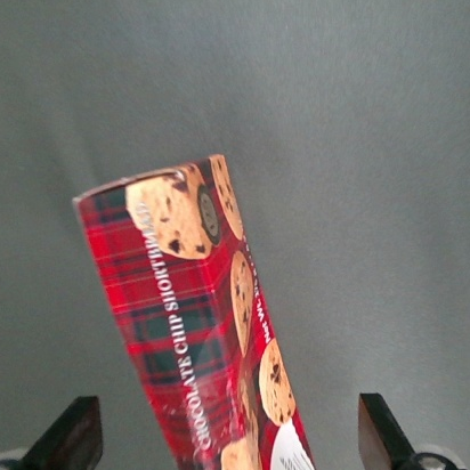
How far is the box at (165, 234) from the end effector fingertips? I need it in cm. The box at (165, 234) is 6.8 cm away.
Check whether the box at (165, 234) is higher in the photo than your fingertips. Yes.
